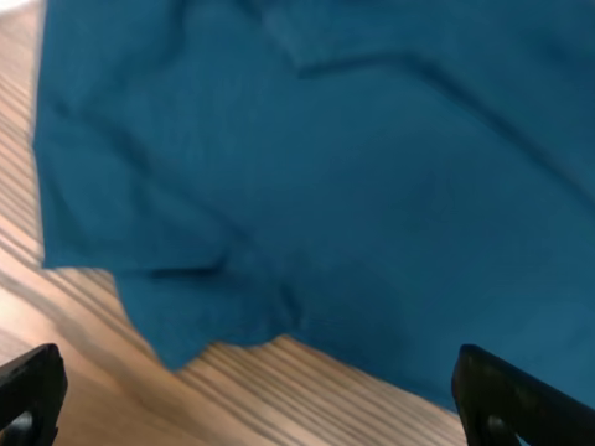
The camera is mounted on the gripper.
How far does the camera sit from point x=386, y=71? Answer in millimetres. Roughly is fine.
Approx. 314 mm

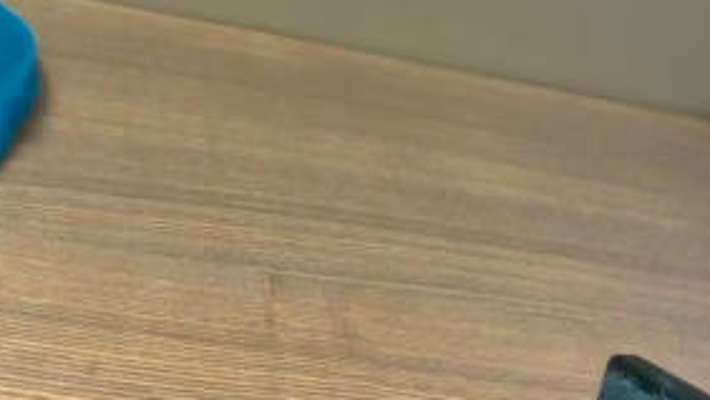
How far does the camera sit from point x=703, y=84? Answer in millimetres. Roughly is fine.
Approx. 723 mm

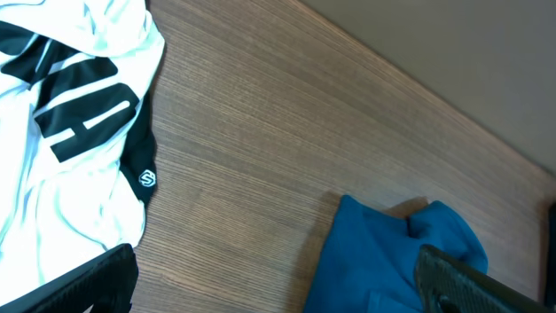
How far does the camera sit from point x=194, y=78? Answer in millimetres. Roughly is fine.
Approx. 325 mm

